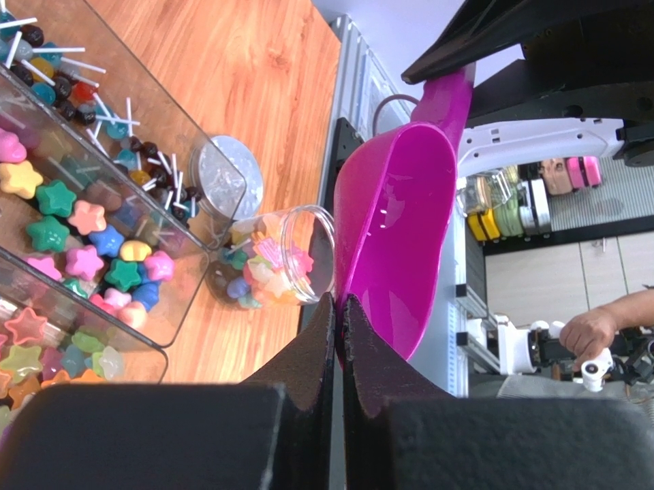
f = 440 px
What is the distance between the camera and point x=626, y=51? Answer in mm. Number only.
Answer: 210
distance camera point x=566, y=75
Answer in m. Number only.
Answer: 0.232
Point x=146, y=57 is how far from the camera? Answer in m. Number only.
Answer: 0.384
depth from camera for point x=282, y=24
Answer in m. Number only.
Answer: 0.569
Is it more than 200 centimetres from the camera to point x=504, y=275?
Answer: yes
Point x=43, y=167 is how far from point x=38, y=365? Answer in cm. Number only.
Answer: 12.4
